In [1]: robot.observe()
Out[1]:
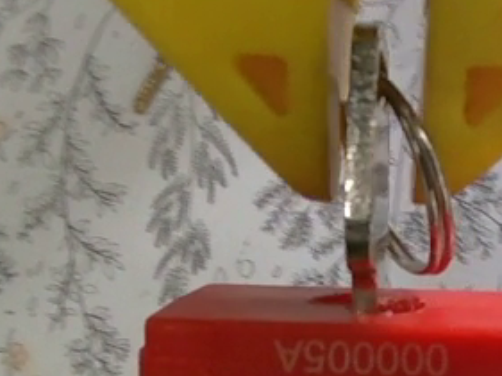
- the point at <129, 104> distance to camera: 0.296 meters.
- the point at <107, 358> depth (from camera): 0.265 meters.
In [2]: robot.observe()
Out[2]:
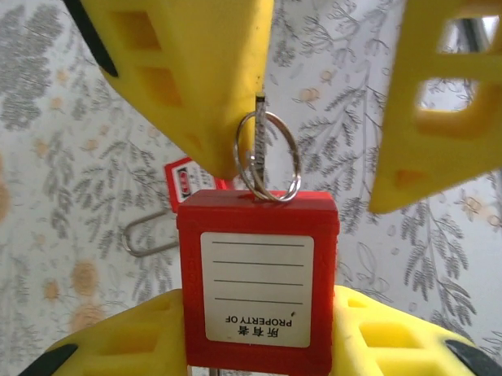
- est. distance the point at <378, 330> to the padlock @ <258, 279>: 0.029 meters.
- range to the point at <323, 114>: 0.230 meters.
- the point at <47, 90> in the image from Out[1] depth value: 0.310 meters.
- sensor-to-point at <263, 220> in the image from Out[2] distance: 0.072 meters.
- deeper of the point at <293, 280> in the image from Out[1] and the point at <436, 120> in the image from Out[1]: The point at <293, 280> in the image from Out[1].
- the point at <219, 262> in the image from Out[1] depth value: 0.263 meters.
